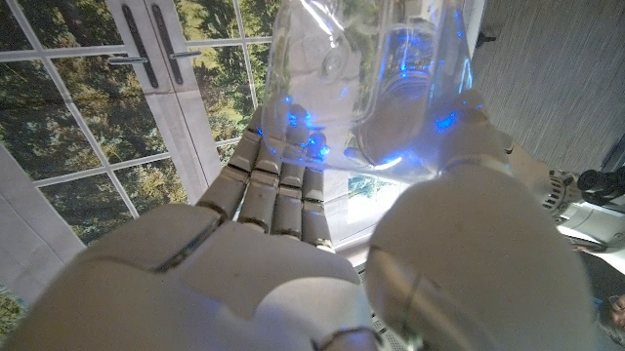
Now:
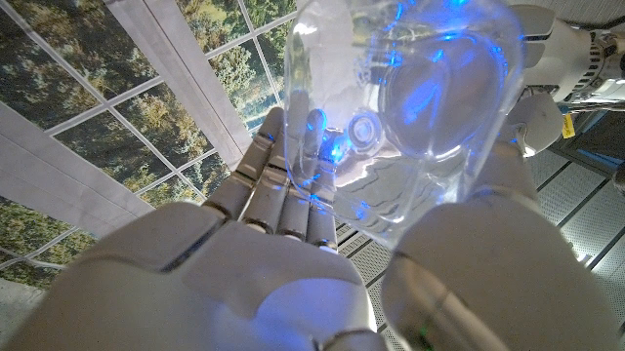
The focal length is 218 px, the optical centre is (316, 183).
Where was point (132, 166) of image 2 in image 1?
[106, 228]
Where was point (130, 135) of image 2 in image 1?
[117, 198]
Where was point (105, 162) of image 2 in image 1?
[79, 220]
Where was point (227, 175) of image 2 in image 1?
hidden
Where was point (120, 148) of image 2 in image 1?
[102, 209]
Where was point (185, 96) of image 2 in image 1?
[185, 172]
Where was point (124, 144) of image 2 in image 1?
[107, 206]
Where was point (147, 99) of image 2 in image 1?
[149, 170]
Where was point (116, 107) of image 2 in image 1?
[116, 172]
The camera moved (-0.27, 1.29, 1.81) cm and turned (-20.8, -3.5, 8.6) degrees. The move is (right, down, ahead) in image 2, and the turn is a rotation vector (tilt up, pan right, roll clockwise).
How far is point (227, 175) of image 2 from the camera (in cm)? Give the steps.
Match in image 1: hidden, so can't triangulate
Estimated depth ≈ 67.3 cm
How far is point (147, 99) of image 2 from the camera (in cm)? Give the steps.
Match in image 1: (149, 170)
Lens distortion: small, but non-square pixels can throw off triangulation
Estimated depth ≈ 46.6 cm
